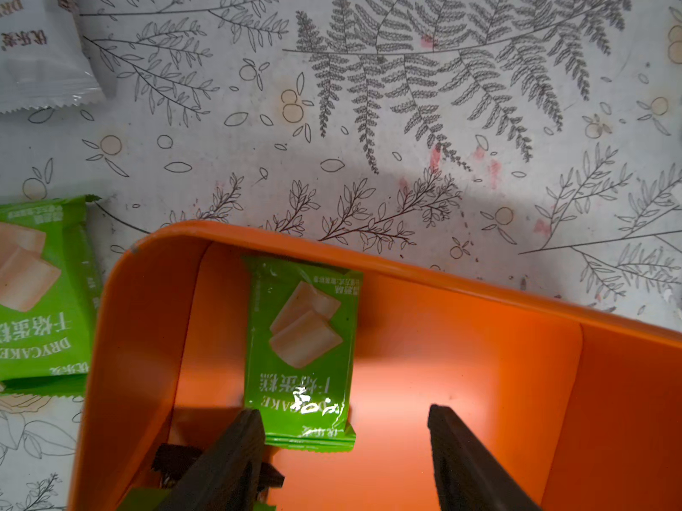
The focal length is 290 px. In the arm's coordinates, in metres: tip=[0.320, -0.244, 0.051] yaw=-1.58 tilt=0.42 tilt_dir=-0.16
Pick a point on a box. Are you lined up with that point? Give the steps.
Box: pixel (480, 354)
Spot straight below the gripper: (335, 390)
Gap right in the image ≈ 0.070 m
Gap up in the image ≈ 0.005 m
Image right, in the arm's axes = (cos(yaw), sin(yaw)) = (cos(-1.58), sin(-1.58)) = (-0.009, -1.000)
Image up, in the arm's axes = (-sin(yaw), cos(yaw)) = (1.000, -0.009)
Move = gap right × image right + gap up × image up = 0.070 × (-0.009, -1.000) + 0.005 × (1.000, -0.009) = (0.004, -0.070) m
Target = tip + move = (0.320, -0.244) + (0.004, -0.070) = (0.324, -0.314) m
Distance to move = √(0.004² + (-0.070)²) = 0.070 m
Lined up (within 0.02 m)? 0.070 ≥ 0.02, so no
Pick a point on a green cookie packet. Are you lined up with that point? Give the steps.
Green cookie packet: pixel (302, 349)
Spot straight below the gripper: (335, 390)
Gap right in the image ≈ -0.013 m
Gap up in the image ≈ 0.016 m
Image right, in the arm's axes = (cos(yaw), sin(yaw)) = (cos(-1.58), sin(-1.58)) = (-0.009, -1.000)
Image up, in the arm's axes = (-sin(yaw), cos(yaw)) = (1.000, -0.009)
Move = gap right × image right + gap up × image up = -0.013 × (-0.009, -1.000) + 0.016 × (1.000, -0.009) = (0.016, 0.013) m
Target = tip + move = (0.320, -0.244) + (0.016, 0.013) = (0.336, -0.231) m
Distance to move = √(0.016² + 0.013²) = 0.021 m
Lined up (within 0.02 m)? 0.021 ≥ 0.02, so no
